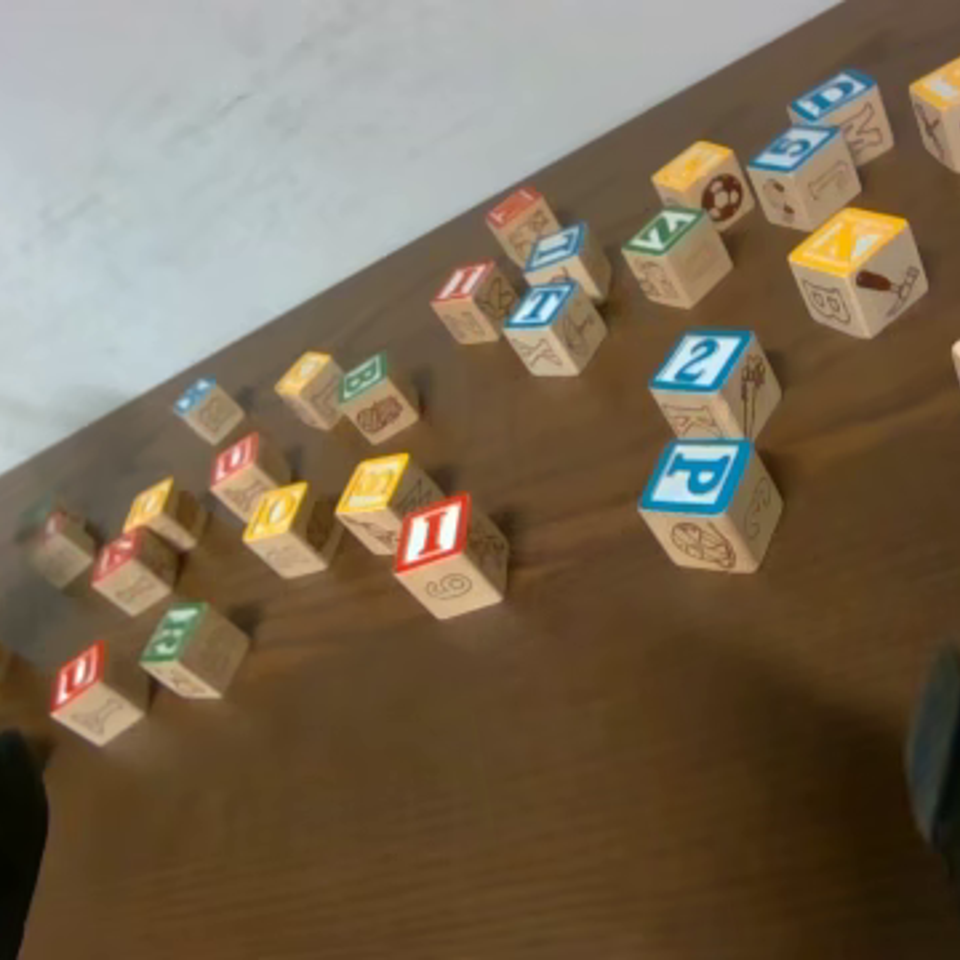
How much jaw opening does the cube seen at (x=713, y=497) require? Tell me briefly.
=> Somewhere near 4.4cm.
